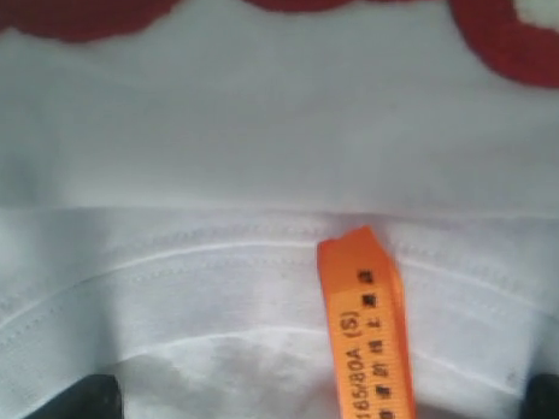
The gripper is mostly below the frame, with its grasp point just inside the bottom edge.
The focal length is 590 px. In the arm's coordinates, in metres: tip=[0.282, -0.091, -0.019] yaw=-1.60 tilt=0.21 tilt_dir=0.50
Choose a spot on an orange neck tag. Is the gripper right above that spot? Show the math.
Orange neck tag: pixel (370, 350)
Spot straight below the gripper: (320, 412)
Error right in the picture ≈ 0.009 m
Error up in the picture ≈ 0.017 m
Picture right, in the arm's axes = (cos(yaw), sin(yaw)) = (cos(-1.60), sin(-1.60)) = (-0.029, -1.000)
Picture up, in the arm's axes = (-sin(yaw), cos(yaw)) = (1.000, -0.029)
Move = error right × picture right + error up × picture up = 0.009 × (-0.029, -1.000) + 0.017 × (1.000, -0.029) = (0.017, -0.009) m
Goal = tip + move = (0.282, -0.091) + (0.017, -0.009) = (0.299, -0.100) m
Length of the move = √(0.017² + (-0.009)²) = 0.019 m
Lined up (within 0.02 m)? 0.019 < 0.02, so yes
